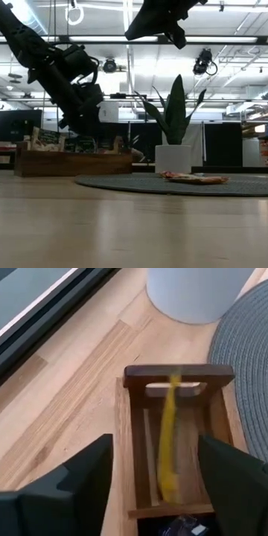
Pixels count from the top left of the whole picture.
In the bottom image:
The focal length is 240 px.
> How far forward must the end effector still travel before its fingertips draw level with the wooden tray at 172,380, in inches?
1.9in
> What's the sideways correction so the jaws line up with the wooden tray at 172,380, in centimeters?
right 1.3cm
